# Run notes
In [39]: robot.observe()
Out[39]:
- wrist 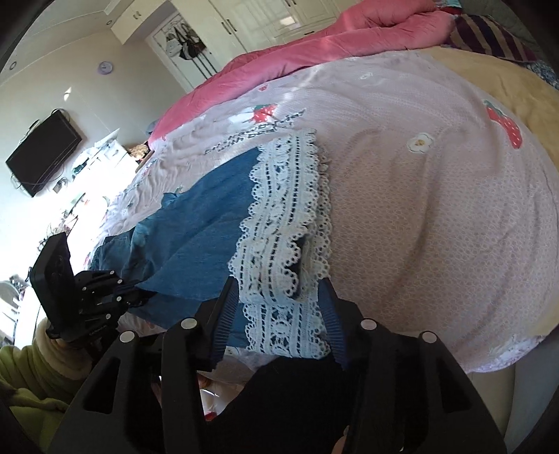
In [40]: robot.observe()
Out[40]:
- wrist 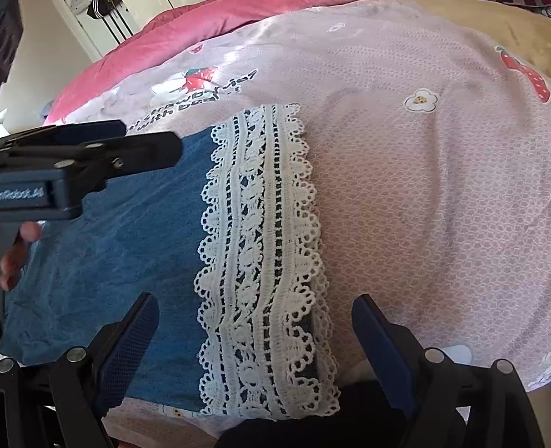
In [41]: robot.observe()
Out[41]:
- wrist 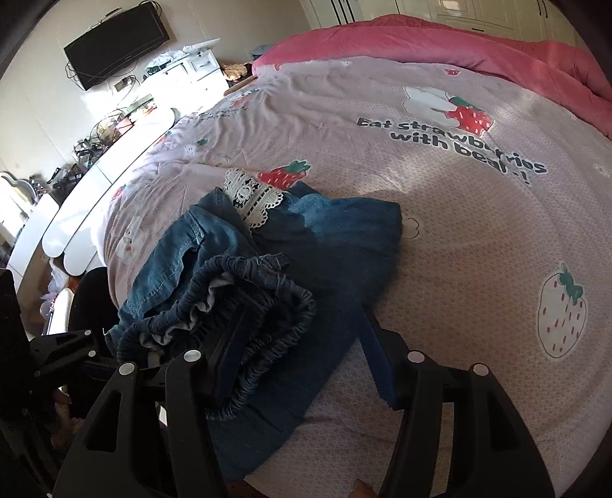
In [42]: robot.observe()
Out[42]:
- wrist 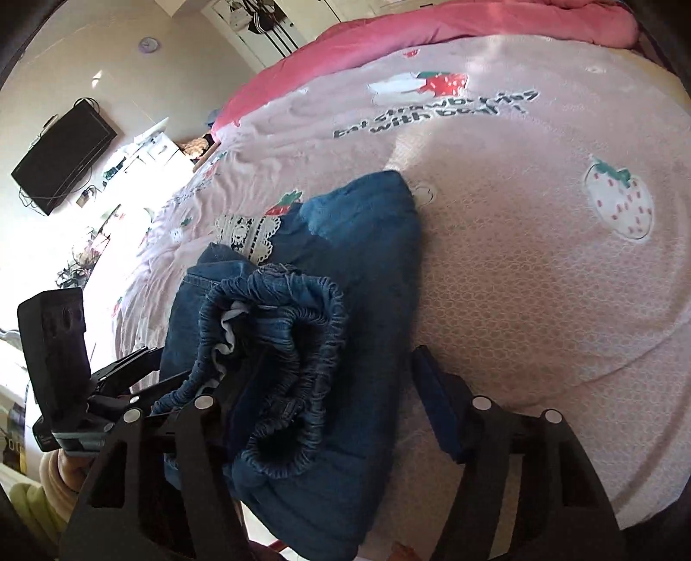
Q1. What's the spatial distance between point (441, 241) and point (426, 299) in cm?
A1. It's about 3.7 centimetres.

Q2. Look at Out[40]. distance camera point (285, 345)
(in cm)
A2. I'd estimate 10.4 centimetres.

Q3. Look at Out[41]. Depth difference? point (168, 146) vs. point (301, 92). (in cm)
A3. Depth difference is 9.7 centimetres.

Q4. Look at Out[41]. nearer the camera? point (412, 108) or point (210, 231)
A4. Closer: point (210, 231)

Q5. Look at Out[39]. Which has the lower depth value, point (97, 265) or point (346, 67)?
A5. Looks like point (97, 265).

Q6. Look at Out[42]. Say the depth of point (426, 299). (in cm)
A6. Point (426, 299) sits about 12.8 centimetres away.

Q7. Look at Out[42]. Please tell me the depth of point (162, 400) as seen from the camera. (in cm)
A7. Depth: 11.4 centimetres.

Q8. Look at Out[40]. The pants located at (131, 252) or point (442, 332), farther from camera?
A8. I think the pants located at (131, 252).

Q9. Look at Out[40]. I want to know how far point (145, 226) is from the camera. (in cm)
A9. Around 18.7 centimetres.

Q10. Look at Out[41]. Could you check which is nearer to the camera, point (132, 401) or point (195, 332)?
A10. The closer one is point (132, 401).

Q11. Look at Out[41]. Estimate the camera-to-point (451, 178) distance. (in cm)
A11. 18.0 centimetres, roughly.

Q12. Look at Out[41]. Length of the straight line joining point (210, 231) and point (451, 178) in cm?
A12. ~21.3 centimetres

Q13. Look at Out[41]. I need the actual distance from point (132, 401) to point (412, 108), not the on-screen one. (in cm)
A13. Just about 39.7 centimetres.

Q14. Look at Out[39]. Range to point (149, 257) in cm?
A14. About 27.1 centimetres.

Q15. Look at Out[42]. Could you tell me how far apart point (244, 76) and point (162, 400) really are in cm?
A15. roughly 359.5 centimetres

